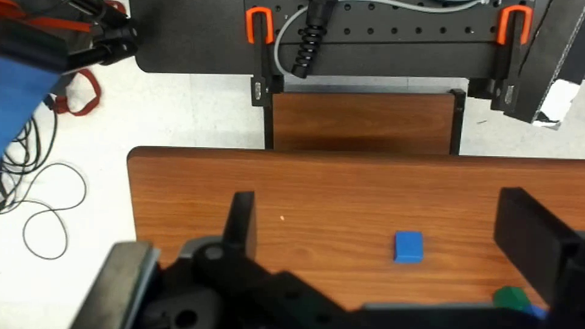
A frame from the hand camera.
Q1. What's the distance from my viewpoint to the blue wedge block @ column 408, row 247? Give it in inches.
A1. It's 20.5 inches away.

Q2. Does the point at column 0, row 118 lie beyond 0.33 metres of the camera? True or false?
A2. false

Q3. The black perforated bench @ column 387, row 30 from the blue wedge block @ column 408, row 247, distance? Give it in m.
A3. I get 0.249 metres.

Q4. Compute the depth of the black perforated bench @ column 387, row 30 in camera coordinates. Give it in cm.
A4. It's about 48.0 centimetres away.

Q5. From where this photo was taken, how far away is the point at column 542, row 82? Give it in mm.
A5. Its depth is about 475 millimetres.

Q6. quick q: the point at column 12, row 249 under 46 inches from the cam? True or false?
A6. false

